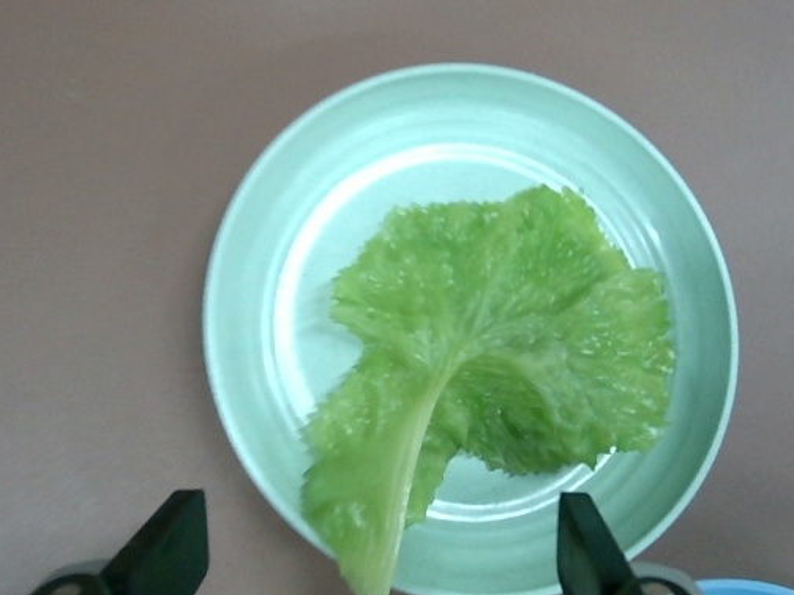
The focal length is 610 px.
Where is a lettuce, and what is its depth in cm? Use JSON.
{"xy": [518, 352], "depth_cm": 23.0}
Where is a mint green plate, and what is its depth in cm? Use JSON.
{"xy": [438, 131], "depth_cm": 25.5}
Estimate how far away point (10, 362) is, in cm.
22.0
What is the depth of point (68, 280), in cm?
23.0
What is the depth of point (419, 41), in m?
0.28
